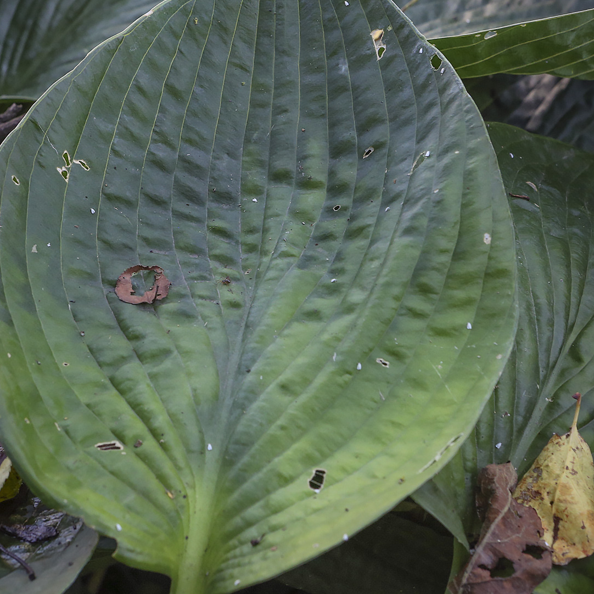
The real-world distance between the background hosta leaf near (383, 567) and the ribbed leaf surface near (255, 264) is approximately 13.6 cm.
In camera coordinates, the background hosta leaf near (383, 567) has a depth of 37.8 cm.
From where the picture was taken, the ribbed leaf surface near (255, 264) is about 35.8 cm away.
